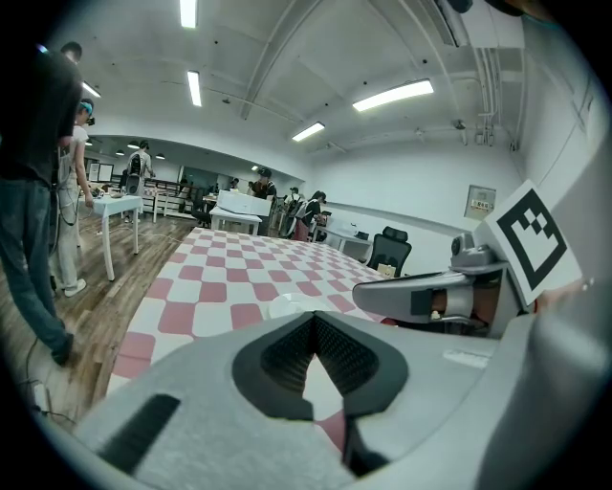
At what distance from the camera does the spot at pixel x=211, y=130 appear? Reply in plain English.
I'd estimate 303 cm.

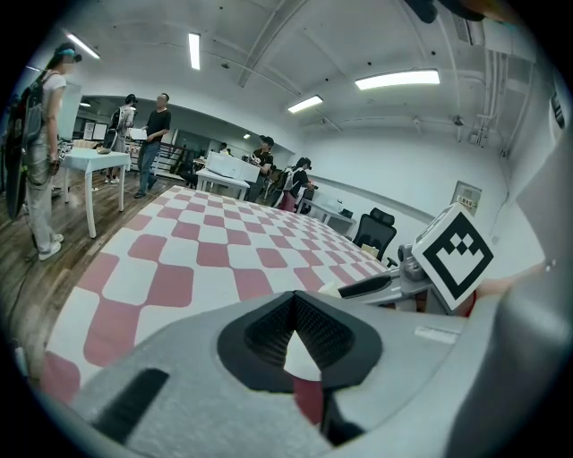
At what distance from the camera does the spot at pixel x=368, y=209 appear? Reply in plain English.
I'd estimate 266 cm.

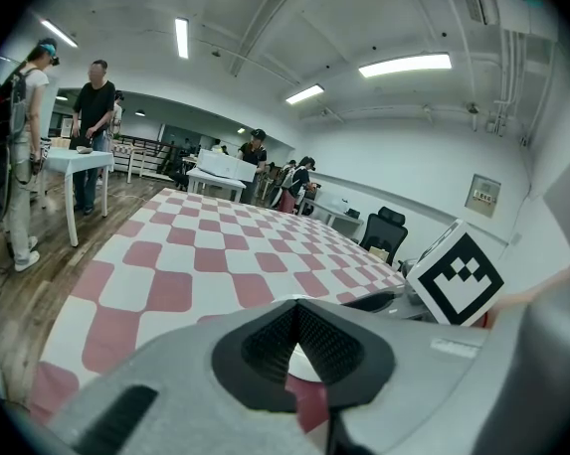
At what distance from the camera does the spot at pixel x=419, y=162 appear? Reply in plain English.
I'd estimate 193 cm.

